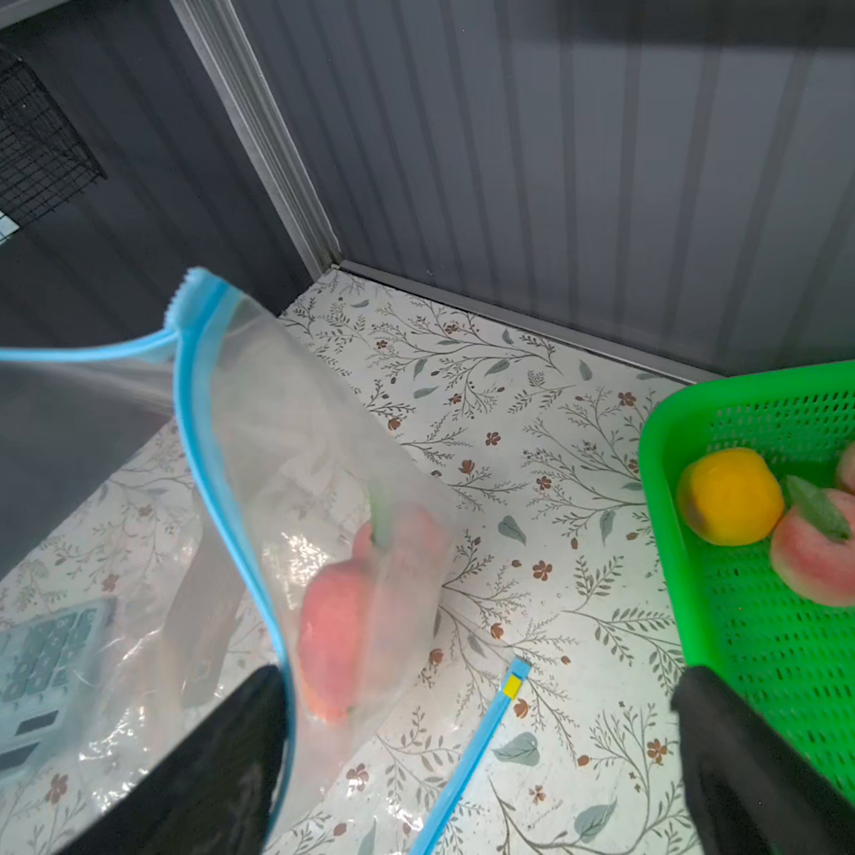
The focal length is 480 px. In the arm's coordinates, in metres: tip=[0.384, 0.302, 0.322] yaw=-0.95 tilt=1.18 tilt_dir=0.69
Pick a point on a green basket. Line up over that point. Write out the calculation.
Green basket: pixel (786, 385)
Spot straight below the gripper: (562, 811)
Error right in the image ≈ 0.195 m
Error up in the image ≈ 0.232 m
Image right, in the arm's axes = (cos(yaw), sin(yaw)) = (cos(-0.95), sin(-0.95)) = (0.582, -0.813)
Image up, in the arm's axes = (-sin(yaw), cos(yaw)) = (0.813, 0.582)
Move = error right · image right + error up · image up = 0.195 · (0.582, -0.813) + 0.232 · (0.813, 0.582) = (0.302, -0.024) m
New position = tip + move = (0.384, 0.302) + (0.302, -0.024) = (0.686, 0.278) m
Length of the move = √(0.302² + (-0.024)²) = 0.303 m
Lined up already (within 0.02 m)? 0.303 ≥ 0.02, so no
